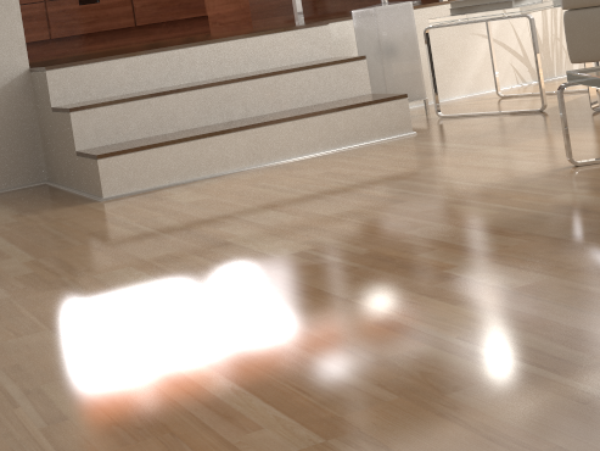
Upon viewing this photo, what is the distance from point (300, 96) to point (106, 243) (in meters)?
1.46

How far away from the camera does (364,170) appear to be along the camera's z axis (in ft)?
10.9

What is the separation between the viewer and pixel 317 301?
6.43 ft

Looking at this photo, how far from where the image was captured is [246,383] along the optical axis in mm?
1593

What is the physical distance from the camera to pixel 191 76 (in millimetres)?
4084

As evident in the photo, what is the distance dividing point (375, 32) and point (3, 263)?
2194 mm

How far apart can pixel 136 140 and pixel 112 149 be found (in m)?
0.17

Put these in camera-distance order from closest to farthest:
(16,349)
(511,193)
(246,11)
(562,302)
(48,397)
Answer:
1. (48,397)
2. (562,302)
3. (16,349)
4. (511,193)
5. (246,11)

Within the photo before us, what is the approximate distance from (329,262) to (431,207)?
0.49m

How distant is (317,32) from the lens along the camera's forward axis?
4312 mm

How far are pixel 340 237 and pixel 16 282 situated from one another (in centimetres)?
75

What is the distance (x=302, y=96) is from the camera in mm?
4033

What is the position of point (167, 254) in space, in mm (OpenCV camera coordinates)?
(-311, 67, 2527)

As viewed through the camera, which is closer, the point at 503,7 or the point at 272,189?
the point at 272,189

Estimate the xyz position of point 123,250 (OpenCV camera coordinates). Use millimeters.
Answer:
(-433, 62, 2638)

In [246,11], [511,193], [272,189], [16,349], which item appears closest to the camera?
[16,349]

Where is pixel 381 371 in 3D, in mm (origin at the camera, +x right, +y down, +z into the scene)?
(112, 199, 1570)

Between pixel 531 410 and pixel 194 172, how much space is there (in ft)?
7.70

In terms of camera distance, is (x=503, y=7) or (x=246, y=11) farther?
(x=246, y=11)

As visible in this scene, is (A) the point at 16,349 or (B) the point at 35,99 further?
(B) the point at 35,99

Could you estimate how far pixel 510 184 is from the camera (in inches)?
109

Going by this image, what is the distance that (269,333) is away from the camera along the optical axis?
5.95 feet

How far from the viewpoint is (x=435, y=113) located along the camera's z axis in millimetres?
4507
